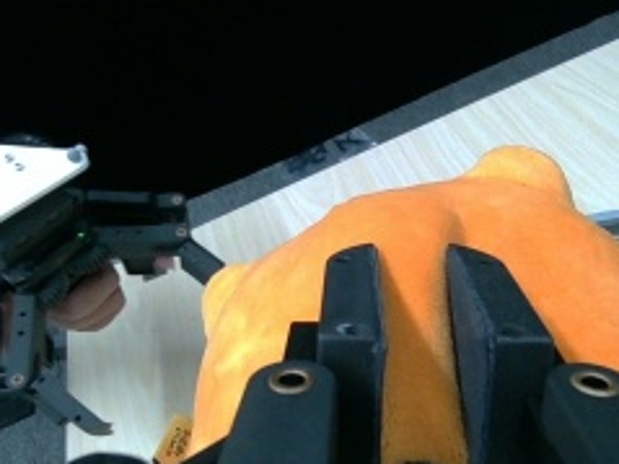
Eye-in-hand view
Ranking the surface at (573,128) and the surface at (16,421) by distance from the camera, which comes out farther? surface at (16,421)
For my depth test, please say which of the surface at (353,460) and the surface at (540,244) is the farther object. surface at (540,244)
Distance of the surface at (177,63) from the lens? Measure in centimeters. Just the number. 87
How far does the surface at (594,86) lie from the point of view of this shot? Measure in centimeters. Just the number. 49
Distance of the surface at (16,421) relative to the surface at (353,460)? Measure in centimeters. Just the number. 150
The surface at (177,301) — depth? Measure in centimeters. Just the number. 48
